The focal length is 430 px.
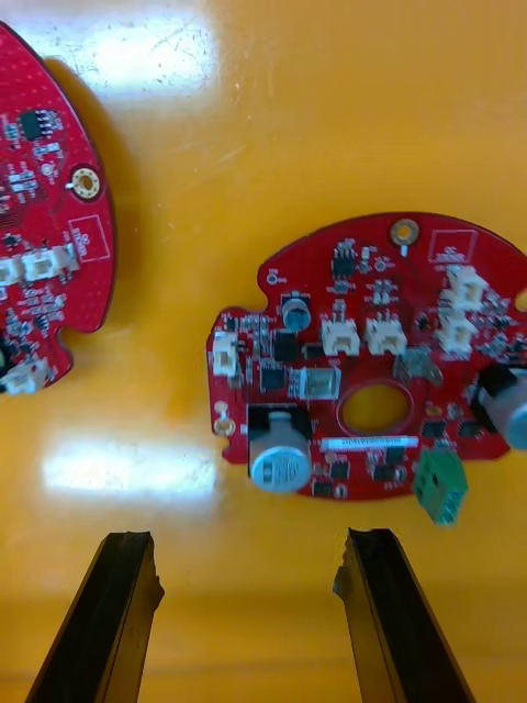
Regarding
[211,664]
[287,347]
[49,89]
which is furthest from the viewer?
[211,664]

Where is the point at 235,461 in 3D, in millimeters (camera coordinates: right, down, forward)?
(-5, 36, 129)

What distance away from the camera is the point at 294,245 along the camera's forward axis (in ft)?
0.317

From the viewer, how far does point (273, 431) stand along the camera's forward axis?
11.0cm

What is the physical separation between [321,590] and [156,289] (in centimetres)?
12.2

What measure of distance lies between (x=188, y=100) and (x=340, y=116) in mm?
36

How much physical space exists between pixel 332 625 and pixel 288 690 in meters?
0.038

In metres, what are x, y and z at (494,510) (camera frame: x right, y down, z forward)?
(0.081, 0.057, 0.144)

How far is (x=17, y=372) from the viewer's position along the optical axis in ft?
0.342

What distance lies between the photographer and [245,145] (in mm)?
103

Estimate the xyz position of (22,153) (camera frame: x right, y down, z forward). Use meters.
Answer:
(-0.048, -0.039, 0.090)

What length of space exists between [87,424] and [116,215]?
2.43 inches

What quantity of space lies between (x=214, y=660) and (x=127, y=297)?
145 millimetres

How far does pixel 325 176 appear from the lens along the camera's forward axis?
4.15 inches

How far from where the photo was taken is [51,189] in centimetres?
9.2

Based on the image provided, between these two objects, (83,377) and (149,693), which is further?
(149,693)

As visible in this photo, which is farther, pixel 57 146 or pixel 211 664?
pixel 211 664

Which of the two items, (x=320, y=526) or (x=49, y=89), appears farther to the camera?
(x=320, y=526)

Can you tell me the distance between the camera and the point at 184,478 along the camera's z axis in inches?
5.35

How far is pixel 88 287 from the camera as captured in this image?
0.323 ft

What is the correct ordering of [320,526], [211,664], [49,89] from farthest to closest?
[211,664] > [320,526] > [49,89]

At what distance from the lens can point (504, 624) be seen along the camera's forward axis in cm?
16.2

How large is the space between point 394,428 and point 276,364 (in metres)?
0.042
